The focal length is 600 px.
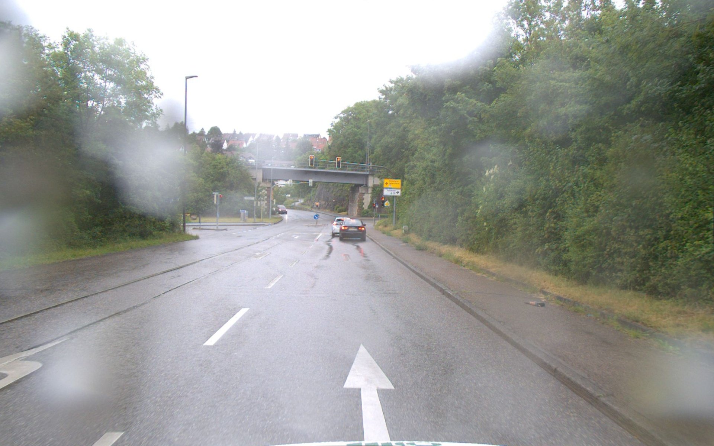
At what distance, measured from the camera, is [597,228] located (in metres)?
13.0

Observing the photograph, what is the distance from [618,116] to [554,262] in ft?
12.5

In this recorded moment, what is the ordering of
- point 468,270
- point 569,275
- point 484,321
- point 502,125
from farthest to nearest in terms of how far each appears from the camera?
point 502,125
point 468,270
point 569,275
point 484,321

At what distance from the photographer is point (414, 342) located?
7.56 metres

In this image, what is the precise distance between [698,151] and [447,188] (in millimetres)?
20540

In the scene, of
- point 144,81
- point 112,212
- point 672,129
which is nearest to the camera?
point 672,129

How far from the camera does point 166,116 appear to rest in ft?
86.5

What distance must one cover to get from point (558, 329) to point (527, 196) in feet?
31.9

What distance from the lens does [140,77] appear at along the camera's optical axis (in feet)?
78.7

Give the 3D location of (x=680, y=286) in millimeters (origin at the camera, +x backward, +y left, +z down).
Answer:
(-10348, -5478, 1105)

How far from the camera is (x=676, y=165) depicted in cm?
1034

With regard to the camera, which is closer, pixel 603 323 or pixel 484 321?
pixel 484 321

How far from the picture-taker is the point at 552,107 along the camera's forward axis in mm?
18635

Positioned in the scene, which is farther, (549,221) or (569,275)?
(549,221)

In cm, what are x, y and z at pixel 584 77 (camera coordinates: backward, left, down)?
(-1422, -526, -321)

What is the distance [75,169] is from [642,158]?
22.6m

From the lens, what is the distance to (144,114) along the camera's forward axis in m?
24.3

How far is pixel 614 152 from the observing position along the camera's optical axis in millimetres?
13316

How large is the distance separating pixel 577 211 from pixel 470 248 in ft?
39.0

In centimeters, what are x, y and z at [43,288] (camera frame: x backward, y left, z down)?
(-1235, 657, 135)

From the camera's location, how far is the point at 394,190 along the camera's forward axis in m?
55.6

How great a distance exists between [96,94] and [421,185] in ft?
67.5

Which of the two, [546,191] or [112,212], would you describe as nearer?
[546,191]
